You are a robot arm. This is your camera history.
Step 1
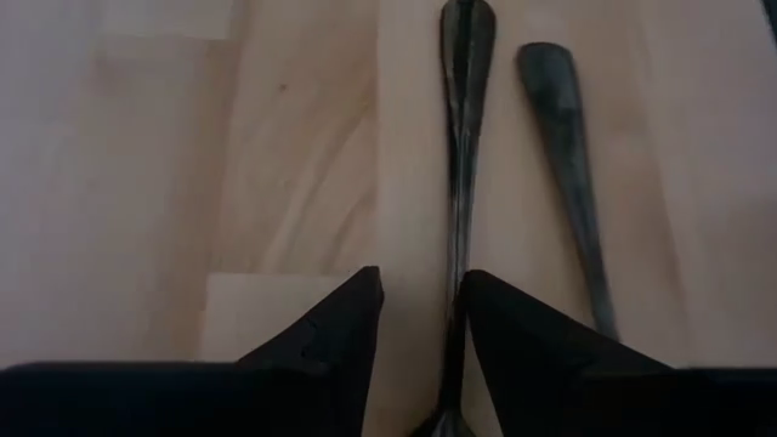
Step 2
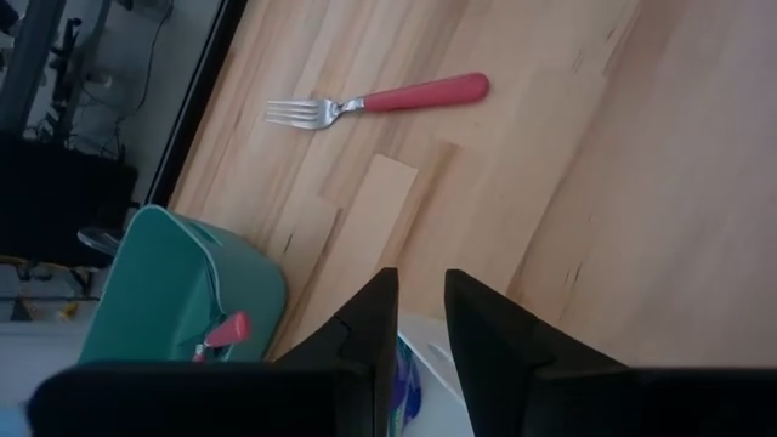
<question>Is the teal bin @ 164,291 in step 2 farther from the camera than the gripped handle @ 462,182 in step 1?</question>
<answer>Yes.</answer>
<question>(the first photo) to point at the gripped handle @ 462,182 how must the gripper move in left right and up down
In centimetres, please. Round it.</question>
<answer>Right: 1 centimeter / up: 3 centimeters.</answer>
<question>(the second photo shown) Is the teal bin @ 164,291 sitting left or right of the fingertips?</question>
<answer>Left.</answer>
